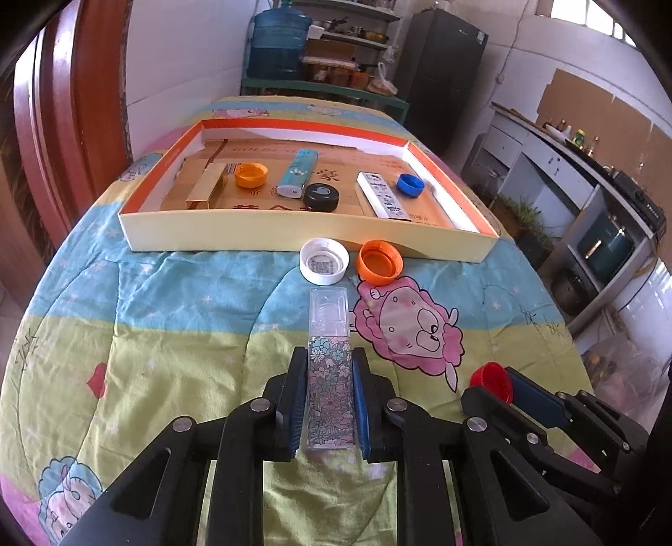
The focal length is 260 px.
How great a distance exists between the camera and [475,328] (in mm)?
166

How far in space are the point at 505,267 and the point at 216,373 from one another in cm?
27.4

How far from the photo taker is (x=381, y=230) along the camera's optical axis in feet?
0.562

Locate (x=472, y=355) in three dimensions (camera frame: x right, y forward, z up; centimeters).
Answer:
(9.4, 15.0, -4.5)

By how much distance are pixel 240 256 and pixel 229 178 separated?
4.18 inches

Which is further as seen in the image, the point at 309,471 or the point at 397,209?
the point at 397,209

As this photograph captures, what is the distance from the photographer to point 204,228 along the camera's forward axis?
0.146 m

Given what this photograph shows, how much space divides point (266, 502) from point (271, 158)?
0.302 m

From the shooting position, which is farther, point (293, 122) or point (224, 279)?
point (293, 122)

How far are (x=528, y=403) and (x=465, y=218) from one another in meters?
0.191

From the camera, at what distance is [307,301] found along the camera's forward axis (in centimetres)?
15.3

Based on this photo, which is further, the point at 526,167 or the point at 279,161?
the point at 526,167

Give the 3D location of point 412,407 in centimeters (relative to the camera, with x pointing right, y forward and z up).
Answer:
(2.7, 7.8, -4.0)

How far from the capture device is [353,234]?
6.71 inches

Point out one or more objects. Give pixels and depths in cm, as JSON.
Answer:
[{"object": "tray", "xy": [294, 246], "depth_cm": 17.1}, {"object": "floral case", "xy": [330, 378], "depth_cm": 11.1}]

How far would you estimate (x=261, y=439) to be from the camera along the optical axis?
6.9 centimetres

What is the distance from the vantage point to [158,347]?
4.43 inches

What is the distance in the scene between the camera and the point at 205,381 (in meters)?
0.110
